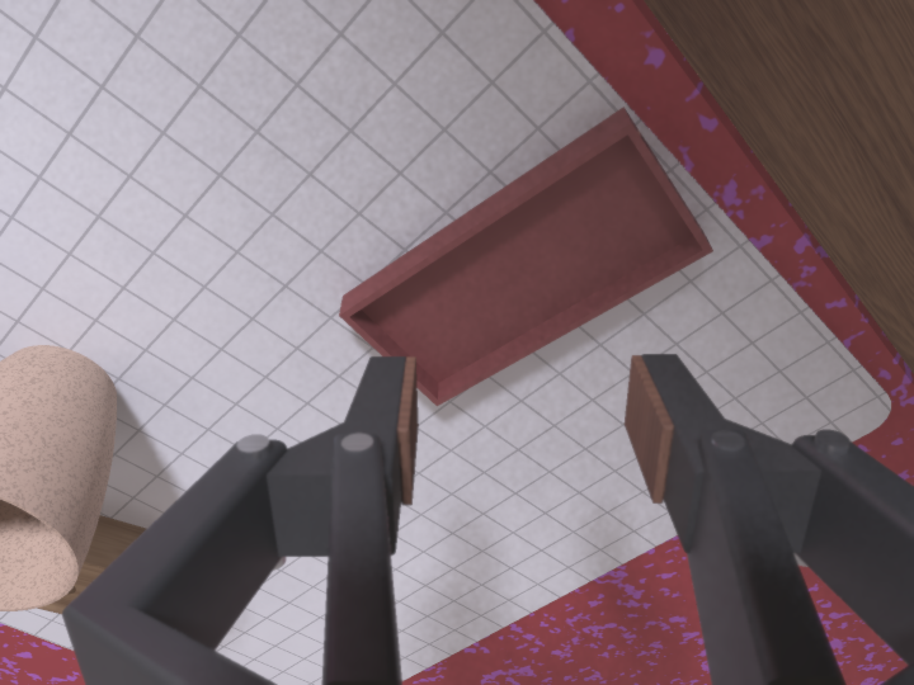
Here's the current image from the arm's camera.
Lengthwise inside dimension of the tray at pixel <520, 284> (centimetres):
9.3 centimeters
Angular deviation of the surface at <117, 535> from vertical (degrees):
0 degrees
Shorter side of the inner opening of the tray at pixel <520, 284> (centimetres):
4.2 centimeters
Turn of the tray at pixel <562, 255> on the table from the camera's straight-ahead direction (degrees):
53 degrees
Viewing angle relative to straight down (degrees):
39 degrees
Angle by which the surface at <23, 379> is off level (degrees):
77 degrees
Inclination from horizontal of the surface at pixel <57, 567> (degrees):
86 degrees
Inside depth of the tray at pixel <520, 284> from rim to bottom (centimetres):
0.8 centimeters
